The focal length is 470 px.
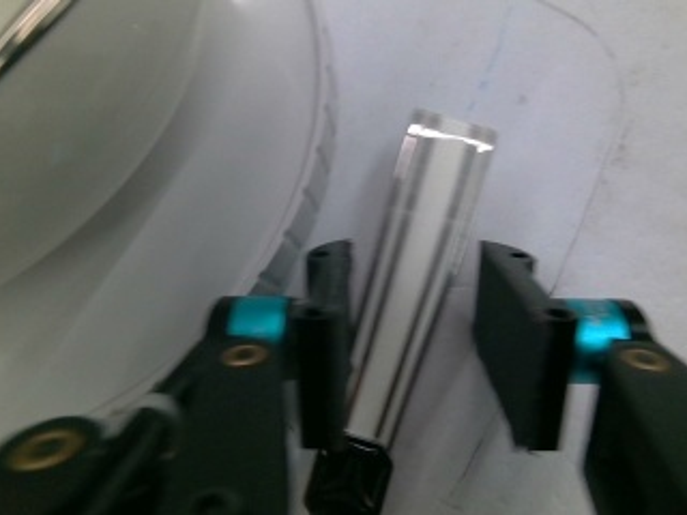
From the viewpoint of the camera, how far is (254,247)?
9.8 cm

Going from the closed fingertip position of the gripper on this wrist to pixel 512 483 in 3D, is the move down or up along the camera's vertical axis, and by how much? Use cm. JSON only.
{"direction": "down", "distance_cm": 4.2}

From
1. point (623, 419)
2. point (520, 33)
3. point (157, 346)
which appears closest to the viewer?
point (623, 419)

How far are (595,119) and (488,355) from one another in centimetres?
6.6

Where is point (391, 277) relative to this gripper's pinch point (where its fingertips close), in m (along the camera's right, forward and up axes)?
(-0.005, -0.004, 0.002)

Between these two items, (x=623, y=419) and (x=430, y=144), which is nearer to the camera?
(x=623, y=419)

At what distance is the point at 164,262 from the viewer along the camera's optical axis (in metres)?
0.098

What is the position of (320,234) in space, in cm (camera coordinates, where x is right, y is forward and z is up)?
(-0.5, 11.1, 0.5)

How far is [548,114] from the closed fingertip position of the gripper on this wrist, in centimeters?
5.4

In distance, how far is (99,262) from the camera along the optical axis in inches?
3.90

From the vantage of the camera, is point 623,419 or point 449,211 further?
point 449,211

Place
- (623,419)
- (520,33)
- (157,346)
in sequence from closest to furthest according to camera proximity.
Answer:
(623,419) < (157,346) < (520,33)

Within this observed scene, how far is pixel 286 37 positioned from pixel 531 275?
0.076 m

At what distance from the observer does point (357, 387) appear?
104 millimetres

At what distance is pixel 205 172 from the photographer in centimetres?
10.2

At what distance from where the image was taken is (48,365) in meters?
0.096

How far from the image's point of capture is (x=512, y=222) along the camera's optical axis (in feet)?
0.355

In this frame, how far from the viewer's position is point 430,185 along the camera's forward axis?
0.106 m

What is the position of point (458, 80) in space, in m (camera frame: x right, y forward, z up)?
(0.029, 0.116, 0.045)

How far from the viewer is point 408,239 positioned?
0.351 feet

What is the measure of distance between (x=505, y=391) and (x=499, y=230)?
4.2 cm

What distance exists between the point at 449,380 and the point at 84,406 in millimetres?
76

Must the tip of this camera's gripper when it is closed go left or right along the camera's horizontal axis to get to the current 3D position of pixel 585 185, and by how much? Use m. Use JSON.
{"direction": "right", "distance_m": 0.042}

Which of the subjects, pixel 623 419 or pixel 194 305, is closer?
pixel 623 419

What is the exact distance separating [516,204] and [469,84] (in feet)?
0.109

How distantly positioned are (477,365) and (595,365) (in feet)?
0.121

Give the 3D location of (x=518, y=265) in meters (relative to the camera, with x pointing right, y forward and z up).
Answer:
(0.032, 0.083, -0.001)
